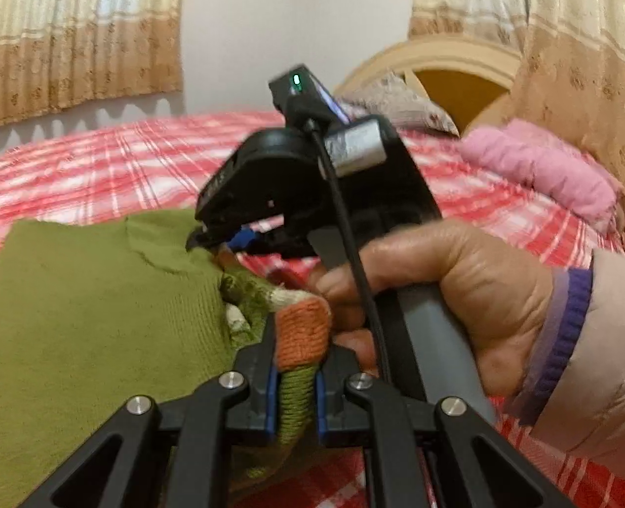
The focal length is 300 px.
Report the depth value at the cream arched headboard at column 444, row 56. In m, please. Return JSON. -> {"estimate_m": 1.160}
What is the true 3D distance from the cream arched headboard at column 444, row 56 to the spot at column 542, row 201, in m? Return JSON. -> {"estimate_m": 1.009}
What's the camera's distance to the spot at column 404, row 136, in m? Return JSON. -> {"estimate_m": 1.010}
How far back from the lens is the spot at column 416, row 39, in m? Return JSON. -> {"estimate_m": 1.248}
